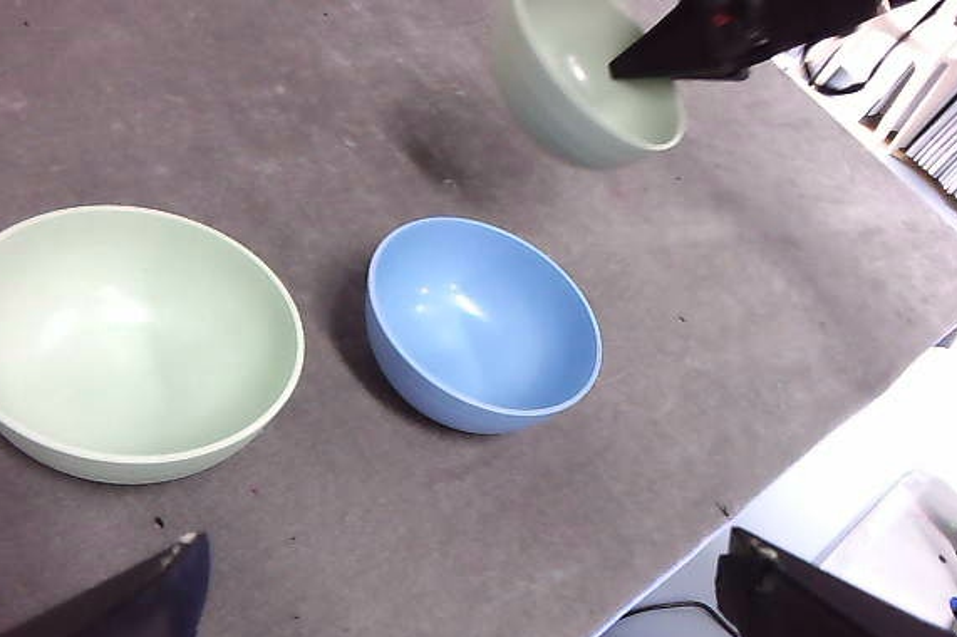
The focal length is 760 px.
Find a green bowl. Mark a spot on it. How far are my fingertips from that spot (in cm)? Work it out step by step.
Where the fingertips would meet: pixel (467, 557), depth ≈ 13.3 cm
Green bowl: pixel (123, 344), depth ≈ 37.2 cm
Forward = object depth − fingertip depth = 37.2 − 13.3 = 23.9 cm
Right of the fingertips ≈ -16.8 cm
Down from the fingertips ≈ -5.6 cm
Distance = √(forward² + right² + down²) = √(23.9² + (-16.8)² + (-5.6)²) = 29.7 cm
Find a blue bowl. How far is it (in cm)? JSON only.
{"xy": [485, 327], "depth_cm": 47.4}
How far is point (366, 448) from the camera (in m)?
0.398
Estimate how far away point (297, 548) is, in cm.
35.2
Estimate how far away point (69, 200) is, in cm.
41.8
